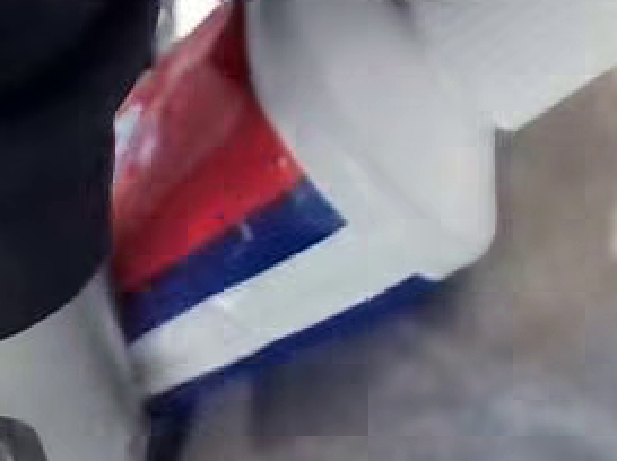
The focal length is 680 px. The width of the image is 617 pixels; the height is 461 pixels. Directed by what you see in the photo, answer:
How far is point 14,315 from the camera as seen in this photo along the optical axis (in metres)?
0.078

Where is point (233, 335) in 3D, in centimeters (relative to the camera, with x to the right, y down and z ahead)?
(-1.1, 1.5, 10.2)

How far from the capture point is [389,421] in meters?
0.109

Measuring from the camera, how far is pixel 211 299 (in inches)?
3.87

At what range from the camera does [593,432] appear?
0.099m

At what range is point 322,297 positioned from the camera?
0.099 metres

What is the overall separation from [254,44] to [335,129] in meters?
0.016

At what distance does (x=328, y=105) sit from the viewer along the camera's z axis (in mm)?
91

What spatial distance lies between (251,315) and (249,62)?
3.6 centimetres

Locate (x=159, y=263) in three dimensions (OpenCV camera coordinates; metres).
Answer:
(-0.021, 0.005, 0.095)

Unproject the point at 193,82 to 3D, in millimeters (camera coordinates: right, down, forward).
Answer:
(-17, -22, 100)

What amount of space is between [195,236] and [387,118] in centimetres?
3.1

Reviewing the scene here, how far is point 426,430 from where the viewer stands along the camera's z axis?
0.346 feet

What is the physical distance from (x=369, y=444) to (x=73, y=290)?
5.3cm

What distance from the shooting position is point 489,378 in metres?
0.106

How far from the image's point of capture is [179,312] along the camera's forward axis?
0.100m
